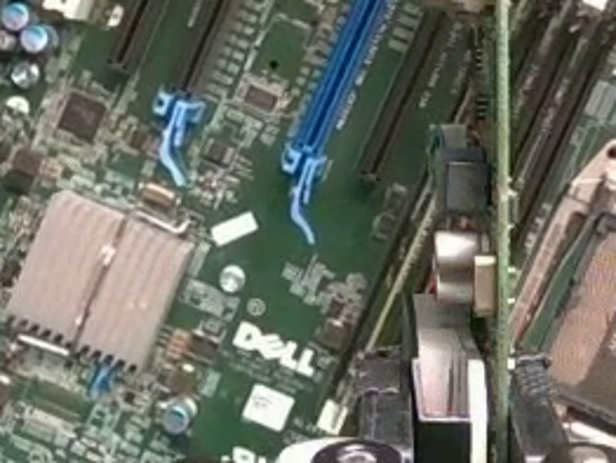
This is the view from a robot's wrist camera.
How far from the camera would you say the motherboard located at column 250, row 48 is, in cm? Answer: 27.9 cm
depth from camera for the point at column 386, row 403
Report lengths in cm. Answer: 13.7 cm
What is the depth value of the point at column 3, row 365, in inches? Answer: 11.7 in
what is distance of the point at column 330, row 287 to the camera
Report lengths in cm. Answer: 29.0 cm
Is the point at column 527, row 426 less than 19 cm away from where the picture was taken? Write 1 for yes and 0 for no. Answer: 1
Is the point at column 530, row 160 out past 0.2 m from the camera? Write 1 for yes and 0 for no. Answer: 1
